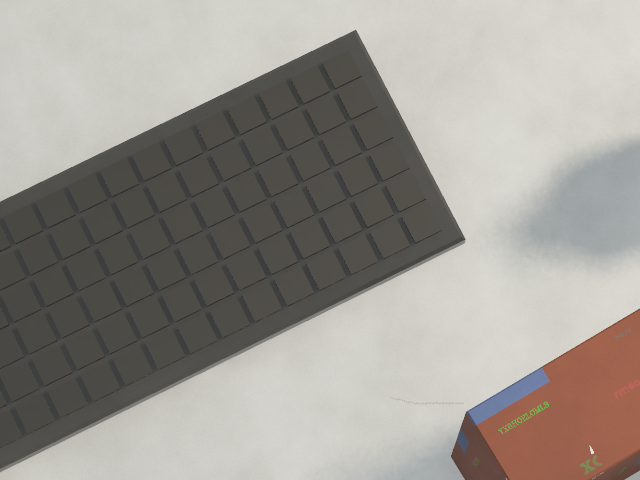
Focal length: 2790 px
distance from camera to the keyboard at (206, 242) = 5 feet
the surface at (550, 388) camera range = 4 feet
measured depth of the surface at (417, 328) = 5 feet
